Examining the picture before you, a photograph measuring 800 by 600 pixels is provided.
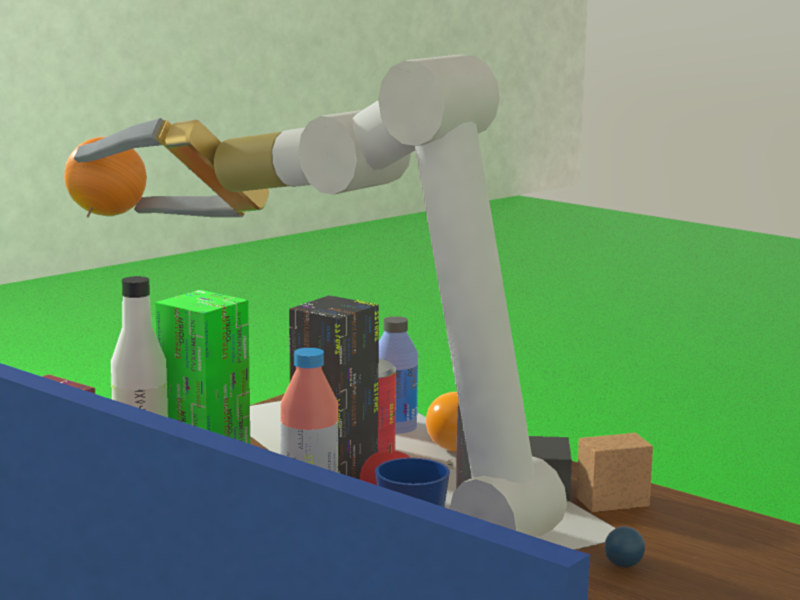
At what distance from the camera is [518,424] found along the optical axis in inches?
44.85

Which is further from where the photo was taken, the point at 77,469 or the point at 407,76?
the point at 407,76

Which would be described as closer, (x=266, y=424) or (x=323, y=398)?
(x=323, y=398)

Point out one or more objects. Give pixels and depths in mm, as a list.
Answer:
- box (614, 472): 1576 mm

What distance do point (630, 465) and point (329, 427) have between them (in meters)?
0.329

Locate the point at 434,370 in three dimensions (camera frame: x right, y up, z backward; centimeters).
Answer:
(10.0, -20.5, -429.7)

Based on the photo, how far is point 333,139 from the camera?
46.72 inches

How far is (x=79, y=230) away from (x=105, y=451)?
455.1cm

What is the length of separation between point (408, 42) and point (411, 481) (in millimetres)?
5002

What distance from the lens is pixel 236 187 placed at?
1288 mm

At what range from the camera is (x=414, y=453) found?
174.5 centimetres

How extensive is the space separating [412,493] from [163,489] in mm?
508

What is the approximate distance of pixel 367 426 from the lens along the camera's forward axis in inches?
63.61

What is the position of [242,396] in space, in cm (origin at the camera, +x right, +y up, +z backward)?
(-17.8, -10.9, -166.8)

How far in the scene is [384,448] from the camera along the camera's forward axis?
170.8 cm

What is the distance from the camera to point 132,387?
1601 millimetres

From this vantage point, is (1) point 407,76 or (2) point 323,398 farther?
(2) point 323,398

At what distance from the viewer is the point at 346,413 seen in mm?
1578
